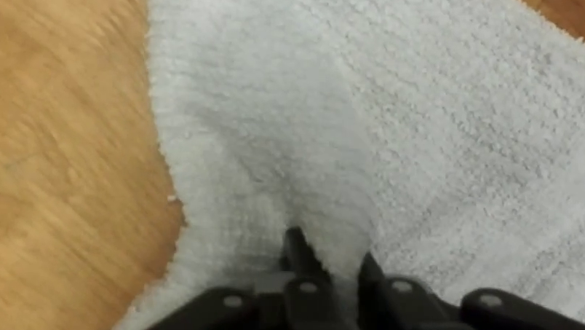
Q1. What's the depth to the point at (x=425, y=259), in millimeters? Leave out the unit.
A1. 177

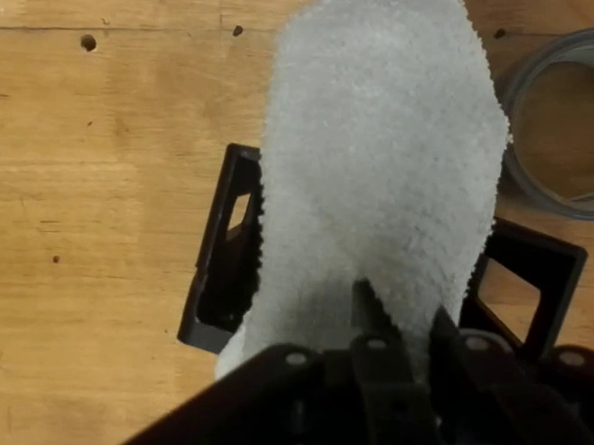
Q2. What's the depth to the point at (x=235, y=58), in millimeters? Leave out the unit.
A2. 334

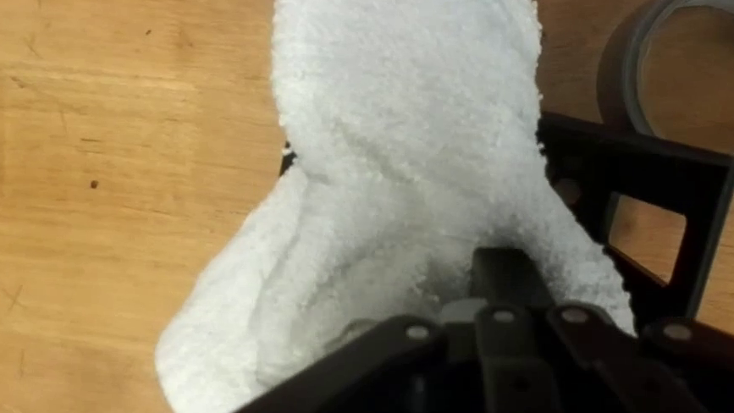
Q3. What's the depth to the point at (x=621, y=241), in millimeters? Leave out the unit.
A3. 311

